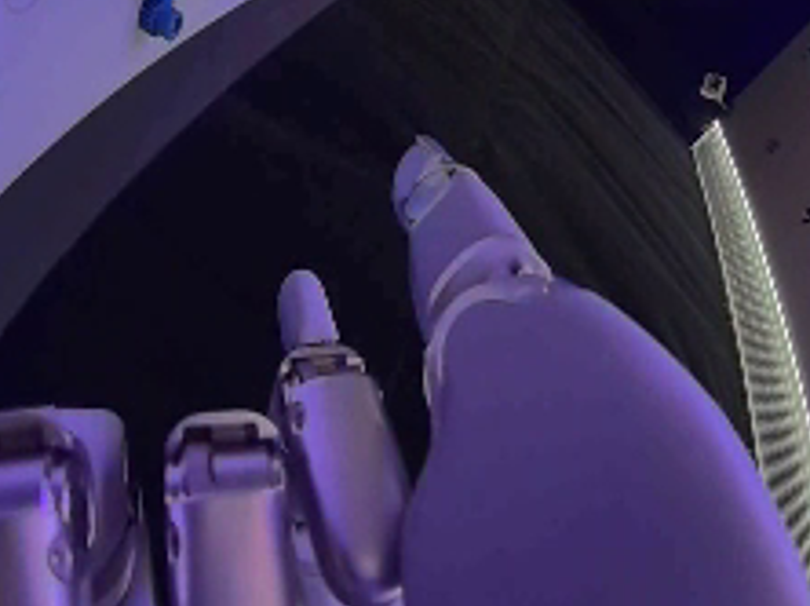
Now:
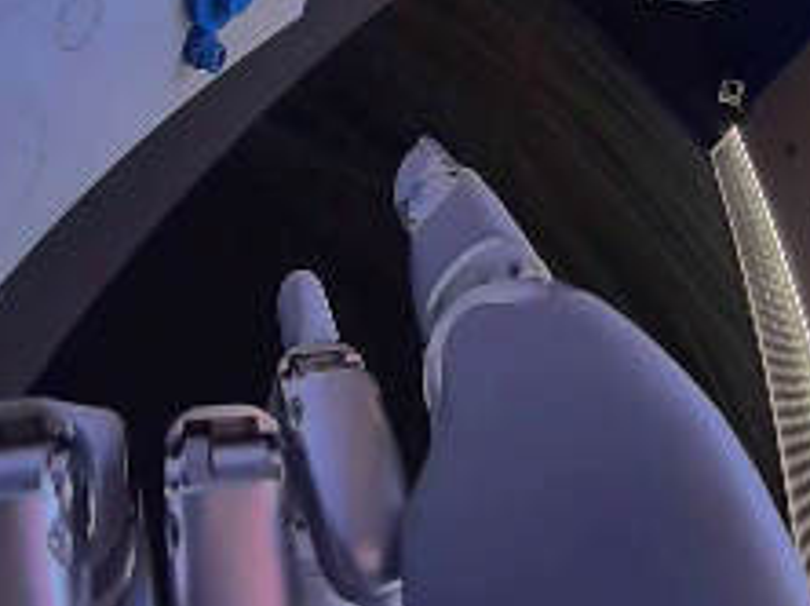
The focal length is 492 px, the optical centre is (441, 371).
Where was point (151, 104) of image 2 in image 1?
[106, 69]
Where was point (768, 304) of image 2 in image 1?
[746, 298]
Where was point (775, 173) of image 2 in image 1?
[756, 169]
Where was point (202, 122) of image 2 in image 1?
[162, 91]
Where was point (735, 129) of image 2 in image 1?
[717, 124]
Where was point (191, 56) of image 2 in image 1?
[147, 23]
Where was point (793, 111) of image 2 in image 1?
[775, 108]
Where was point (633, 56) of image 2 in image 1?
[616, 48]
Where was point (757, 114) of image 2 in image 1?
[739, 110]
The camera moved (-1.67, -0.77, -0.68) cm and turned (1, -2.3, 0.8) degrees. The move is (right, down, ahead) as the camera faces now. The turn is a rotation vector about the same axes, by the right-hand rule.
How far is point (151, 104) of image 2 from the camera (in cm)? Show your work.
In image 1: (106, 69)
Lens distortion: too large to triangulate
Estimated depth ≈ 23.6 cm
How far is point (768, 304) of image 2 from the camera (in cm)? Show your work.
In image 1: (746, 298)
Lens distortion: too large to triangulate
Estimated depth ≈ 165.9 cm
